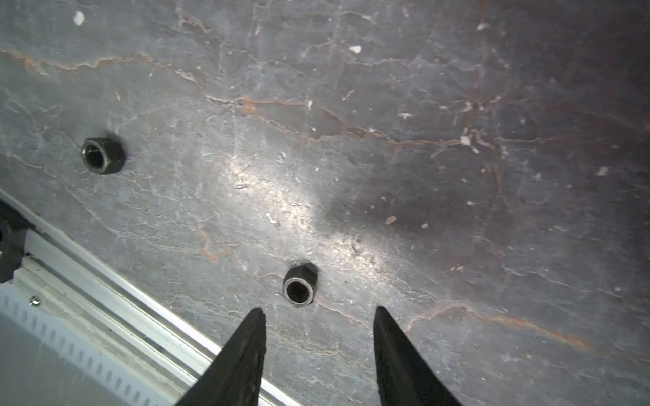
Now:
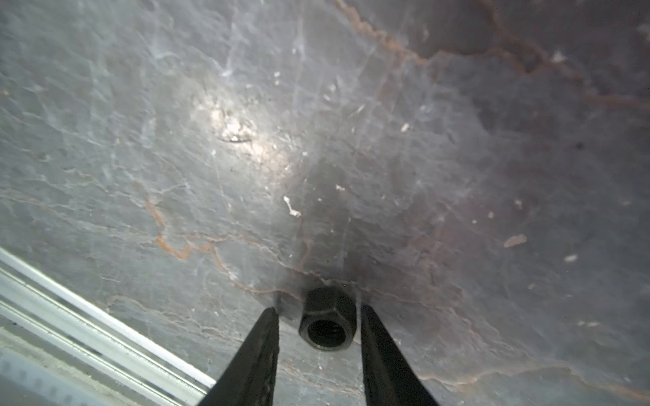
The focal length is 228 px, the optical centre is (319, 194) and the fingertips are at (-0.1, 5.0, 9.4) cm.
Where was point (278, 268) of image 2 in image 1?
[269, 258]
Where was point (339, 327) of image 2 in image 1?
[304, 286]
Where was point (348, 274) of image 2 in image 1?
[309, 256]
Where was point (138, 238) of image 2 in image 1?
[191, 251]
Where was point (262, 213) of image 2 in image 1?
[257, 224]
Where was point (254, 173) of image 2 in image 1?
[250, 202]
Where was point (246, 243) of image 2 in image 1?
[250, 244]
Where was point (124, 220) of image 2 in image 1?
[185, 240]
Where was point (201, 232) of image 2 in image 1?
[225, 242]
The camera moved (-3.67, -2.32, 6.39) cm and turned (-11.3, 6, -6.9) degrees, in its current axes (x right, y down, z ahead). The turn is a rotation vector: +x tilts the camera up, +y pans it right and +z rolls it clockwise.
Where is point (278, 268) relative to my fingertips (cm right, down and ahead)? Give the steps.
Match in image 1: (269, 258)
Lens distortion: small
With the camera's turn undone = (269, 258) rotated by (11.3, -6, 6.9) degrees = (241, 205)
Shift in y = 205 - 268 = -63 px
Pixels from centre = 205 - 194 = 11 px
Depth = (focal length · move down - pixels from centre · move ahead) / shift = (228 · (-2.32) - 11 · 6.39) / (-63) = (-528.96 - 70.29) / (-63) = -599.25 / (-63) = 9.5 cm
Right of the camera ≈ -1.7 cm
Down from the camera ≈ 2.9 cm
From the fingertips = (right, down, depth) - fingertips = (-1.7, 2.9, 9.5) - (-0.1, 5.0, 9.4) = (-1.6, -2.1, 0.1) cm
Between the fingers? no
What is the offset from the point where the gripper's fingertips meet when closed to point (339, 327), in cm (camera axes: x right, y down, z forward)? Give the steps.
Match in image 1: (304, 286)
Lens distortion: small
With the camera's turn undone = (304, 286) rotated by (11.3, -6, 6.9) degrees = (273, 234)
Shift in y = 234 - 327 = -93 px
Pixels from centre = 234 - 194 = 40 px
Depth = (focal length · move down - pixels from centre · move ahead) / shift = (228 · (-2.32) - 40 · 6.39) / (-93) = (-528.96 - 255.6) / (-93) = -784.56 / (-93) = 8.4 cm
Right of the camera ≈ 0.7 cm
Down from the camera ≈ 4.6 cm
From the fingertips = (right, down, depth) - fingertips = (0.7, 4.6, 8.4) - (-0.1, 5.0, 9.4) = (0.8, -0.4, -1.0) cm
Between the fingers? yes
